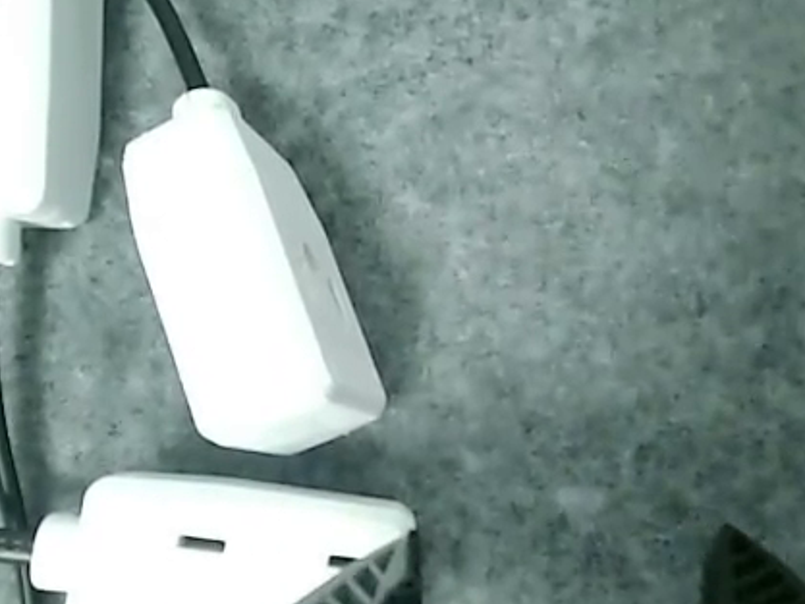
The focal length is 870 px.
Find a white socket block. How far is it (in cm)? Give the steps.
Position in the image: (278, 375)
Opposite edges: (177, 103), (305, 448)
Apparent span = √((305 − 177)² + (448 − 103)²) = 368 px
Real span ≈ 5.5 cm
Depth = focal length × real span ÷ apparent span = 870 × 5.5 ÷ 368 = 13.0 cm
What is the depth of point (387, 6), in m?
0.155
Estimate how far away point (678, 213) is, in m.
0.152
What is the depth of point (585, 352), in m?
0.152
